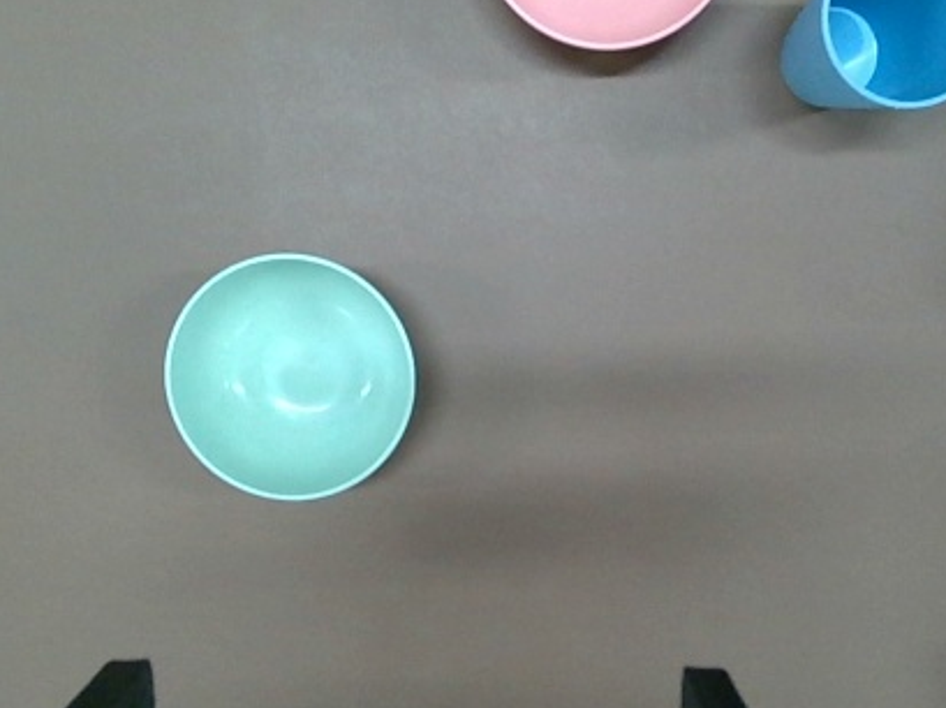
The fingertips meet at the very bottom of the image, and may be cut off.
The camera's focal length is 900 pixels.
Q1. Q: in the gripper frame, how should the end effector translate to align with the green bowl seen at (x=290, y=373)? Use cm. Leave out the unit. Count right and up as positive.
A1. -10.0, +0.9

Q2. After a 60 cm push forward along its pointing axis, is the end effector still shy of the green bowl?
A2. no

